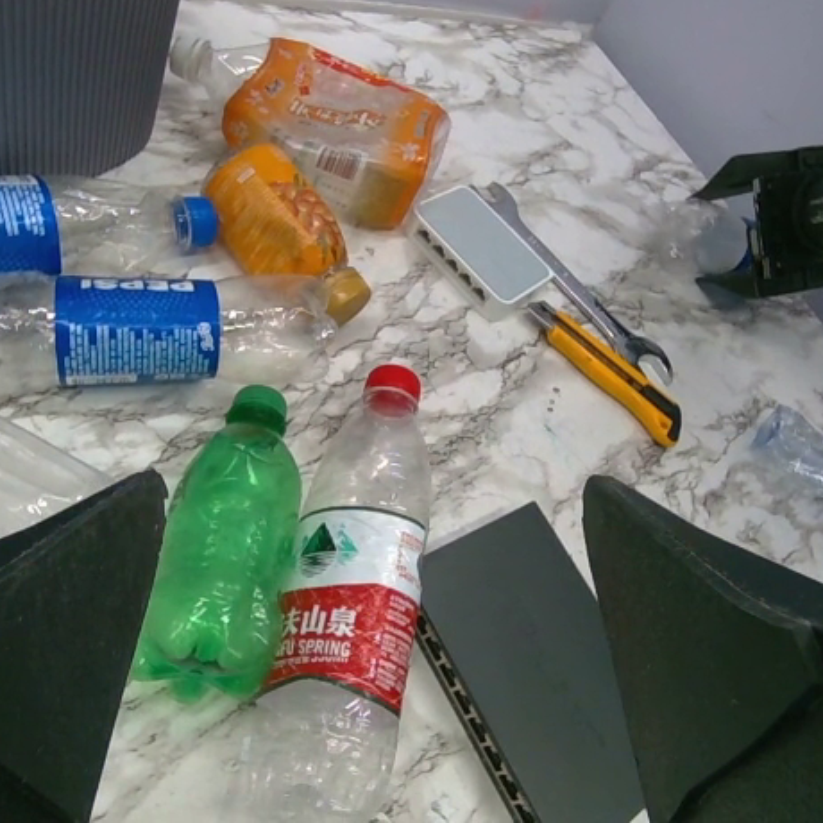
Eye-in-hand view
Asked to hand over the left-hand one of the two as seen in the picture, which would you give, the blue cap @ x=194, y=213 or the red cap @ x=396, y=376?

the blue cap

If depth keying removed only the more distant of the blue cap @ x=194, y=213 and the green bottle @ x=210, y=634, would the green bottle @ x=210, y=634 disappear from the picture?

no

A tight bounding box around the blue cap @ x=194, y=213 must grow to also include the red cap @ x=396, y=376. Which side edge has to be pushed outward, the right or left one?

right

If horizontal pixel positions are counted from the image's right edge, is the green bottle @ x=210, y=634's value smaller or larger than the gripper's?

larger

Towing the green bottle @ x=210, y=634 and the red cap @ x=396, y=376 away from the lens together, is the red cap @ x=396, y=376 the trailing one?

no

